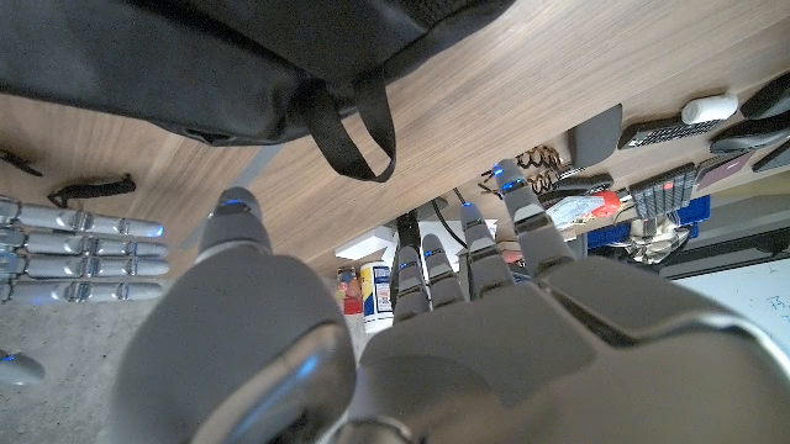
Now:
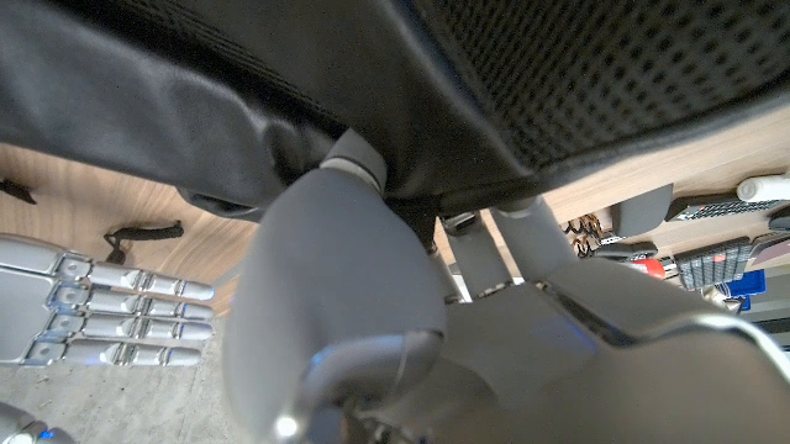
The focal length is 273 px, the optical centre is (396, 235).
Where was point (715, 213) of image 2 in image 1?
[662, 138]
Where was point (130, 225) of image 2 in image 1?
[74, 181]
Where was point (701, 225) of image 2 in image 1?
[651, 152]
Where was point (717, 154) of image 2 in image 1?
[657, 70]
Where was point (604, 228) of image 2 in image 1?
[563, 162]
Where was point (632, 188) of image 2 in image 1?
[582, 111]
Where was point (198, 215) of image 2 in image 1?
[147, 166]
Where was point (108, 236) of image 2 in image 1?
[52, 196]
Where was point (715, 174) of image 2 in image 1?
[661, 97]
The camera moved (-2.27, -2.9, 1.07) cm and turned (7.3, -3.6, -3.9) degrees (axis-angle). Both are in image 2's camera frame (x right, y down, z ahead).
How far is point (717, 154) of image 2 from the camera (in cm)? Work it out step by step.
In image 1: (657, 70)
Lens distortion: small, but non-square pixels can throw off triangulation
Depth by eye ≈ 28.2 cm
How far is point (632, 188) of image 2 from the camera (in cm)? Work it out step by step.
In image 1: (582, 111)
Lens distortion: small, but non-square pixels can throw off triangulation
Depth by eye ≈ 32.3 cm
